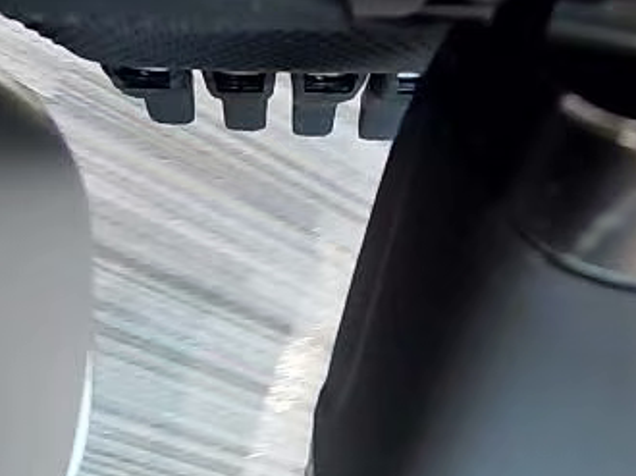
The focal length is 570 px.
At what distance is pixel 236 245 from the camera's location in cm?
60.7

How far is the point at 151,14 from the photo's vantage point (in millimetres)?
59

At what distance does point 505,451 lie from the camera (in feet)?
0.165

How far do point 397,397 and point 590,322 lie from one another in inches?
0.75

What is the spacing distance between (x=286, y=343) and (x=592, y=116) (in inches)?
23.82

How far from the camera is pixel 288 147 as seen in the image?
0.635 m

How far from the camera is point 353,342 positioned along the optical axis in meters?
0.067

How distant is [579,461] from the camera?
0.050m

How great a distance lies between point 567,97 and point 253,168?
1.919ft

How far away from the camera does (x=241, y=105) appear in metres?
0.124

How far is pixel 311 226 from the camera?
25.43 inches

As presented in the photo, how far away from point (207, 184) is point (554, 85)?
0.568 meters

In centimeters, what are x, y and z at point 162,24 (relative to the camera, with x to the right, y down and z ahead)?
(-1.7, -2.4, 6.1)

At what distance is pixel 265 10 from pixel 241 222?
1.837 ft

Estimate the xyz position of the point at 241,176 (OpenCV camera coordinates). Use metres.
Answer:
(-0.082, -0.066, 0.610)

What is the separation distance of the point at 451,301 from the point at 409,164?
0.015m

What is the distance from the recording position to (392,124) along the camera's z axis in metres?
0.105

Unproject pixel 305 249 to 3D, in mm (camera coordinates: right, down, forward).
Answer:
(-14, 13, 642)
